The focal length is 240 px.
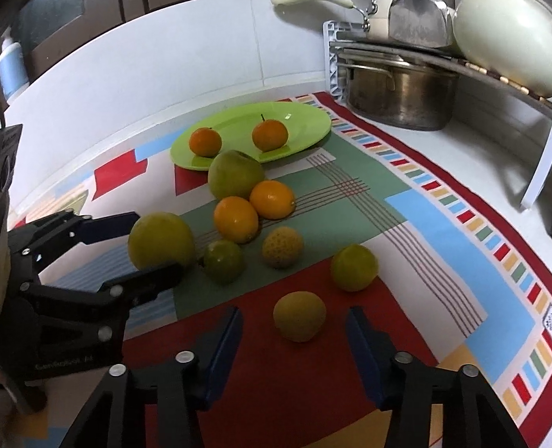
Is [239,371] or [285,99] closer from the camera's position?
[239,371]

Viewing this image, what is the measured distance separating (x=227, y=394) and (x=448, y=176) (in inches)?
11.37

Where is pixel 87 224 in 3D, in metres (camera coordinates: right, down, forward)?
(-0.142, -0.004, 0.140)

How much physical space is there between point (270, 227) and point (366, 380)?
0.455 feet

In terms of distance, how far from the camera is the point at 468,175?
0.711 ft

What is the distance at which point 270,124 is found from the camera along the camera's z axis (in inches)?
9.94

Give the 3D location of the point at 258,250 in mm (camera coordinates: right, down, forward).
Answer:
(-13, 19, 176)

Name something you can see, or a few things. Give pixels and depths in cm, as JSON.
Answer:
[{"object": "green plate", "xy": [310, 118], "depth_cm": 31.9}, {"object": "small yellow fruit", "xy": [299, 316], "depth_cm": 11.4}]

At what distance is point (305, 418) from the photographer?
9.1 centimetres

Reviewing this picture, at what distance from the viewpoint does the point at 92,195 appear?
308 millimetres

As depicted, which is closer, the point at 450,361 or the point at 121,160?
the point at 450,361

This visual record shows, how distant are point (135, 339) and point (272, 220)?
0.141 m

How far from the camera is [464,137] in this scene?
29.5 cm

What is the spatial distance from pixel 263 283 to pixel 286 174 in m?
0.128

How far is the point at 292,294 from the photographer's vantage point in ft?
0.408

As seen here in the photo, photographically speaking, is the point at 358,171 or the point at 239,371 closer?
the point at 239,371

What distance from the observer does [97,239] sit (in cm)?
15.1

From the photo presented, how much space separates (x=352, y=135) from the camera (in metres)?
0.299
